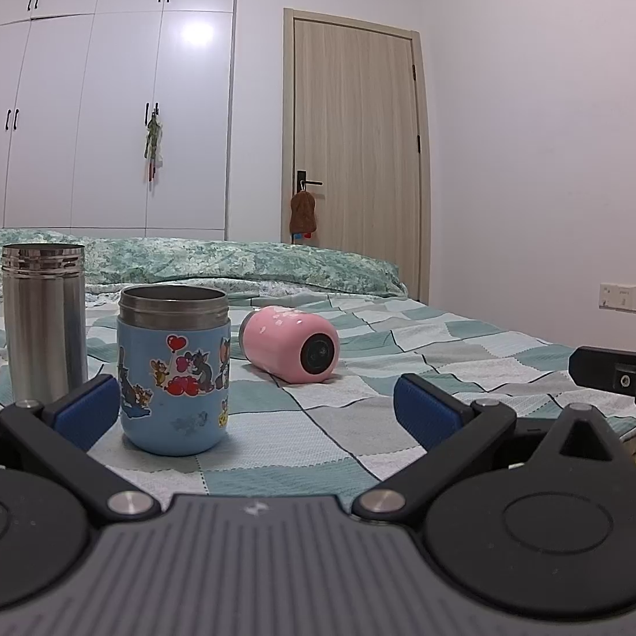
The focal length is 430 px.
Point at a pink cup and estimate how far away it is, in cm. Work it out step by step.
Location: (290, 345)
Opposite edges: (281, 379), (297, 310)
Size in the image = √((297 − 281)² + (379 − 310)²) = 71 px
Physical size ≈ 7.9 cm
Depth = focal length × physical size ÷ size in the image = 430 × 7.9 ÷ 71 = 47.8 cm
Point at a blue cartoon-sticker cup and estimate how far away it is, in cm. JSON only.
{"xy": [173, 371], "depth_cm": 26.7}
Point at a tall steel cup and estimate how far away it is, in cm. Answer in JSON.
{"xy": [45, 322], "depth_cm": 26.4}
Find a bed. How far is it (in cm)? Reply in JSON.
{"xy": [461, 347], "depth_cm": 54.2}
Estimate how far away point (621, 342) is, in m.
1.13
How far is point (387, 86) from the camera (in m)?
2.44
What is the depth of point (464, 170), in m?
2.18
